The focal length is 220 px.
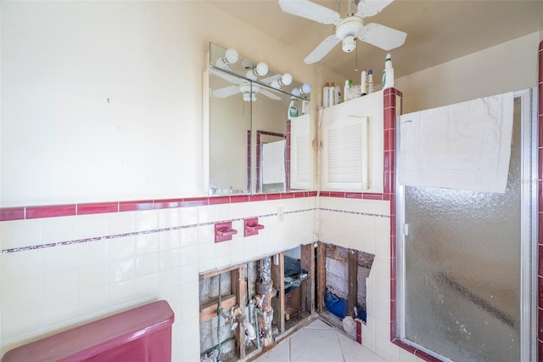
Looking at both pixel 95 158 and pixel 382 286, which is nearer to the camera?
pixel 95 158

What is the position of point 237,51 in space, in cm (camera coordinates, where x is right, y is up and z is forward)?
(-22, 84, 140)

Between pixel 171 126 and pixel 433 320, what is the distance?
1857 mm

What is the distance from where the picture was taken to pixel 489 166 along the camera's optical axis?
3.44 feet

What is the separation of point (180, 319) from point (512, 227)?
1698 millimetres

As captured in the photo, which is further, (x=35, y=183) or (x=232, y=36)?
(x=232, y=36)

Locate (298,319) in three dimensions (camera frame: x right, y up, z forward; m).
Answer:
(0.22, -1.14, 1.78)

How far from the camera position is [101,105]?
955 millimetres

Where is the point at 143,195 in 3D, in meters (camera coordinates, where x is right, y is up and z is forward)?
(-0.62, -0.07, 1.05)

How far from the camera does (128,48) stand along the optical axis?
3.34ft

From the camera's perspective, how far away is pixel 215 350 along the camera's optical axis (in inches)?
53.6

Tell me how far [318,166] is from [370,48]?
98 centimetres

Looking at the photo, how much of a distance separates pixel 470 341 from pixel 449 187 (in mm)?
823

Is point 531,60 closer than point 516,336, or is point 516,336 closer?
point 516,336

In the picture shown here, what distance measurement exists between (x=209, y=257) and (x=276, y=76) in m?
1.26

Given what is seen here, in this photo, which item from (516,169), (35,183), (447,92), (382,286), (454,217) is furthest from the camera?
(447,92)

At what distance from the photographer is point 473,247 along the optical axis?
1.15 meters

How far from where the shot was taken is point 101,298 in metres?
0.92

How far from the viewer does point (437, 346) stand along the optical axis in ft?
4.14

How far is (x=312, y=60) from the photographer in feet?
4.12

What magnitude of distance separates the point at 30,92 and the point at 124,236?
25.8 inches

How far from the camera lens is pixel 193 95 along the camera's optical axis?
3.97 feet

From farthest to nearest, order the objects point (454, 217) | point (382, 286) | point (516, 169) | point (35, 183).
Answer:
point (382, 286)
point (454, 217)
point (516, 169)
point (35, 183)
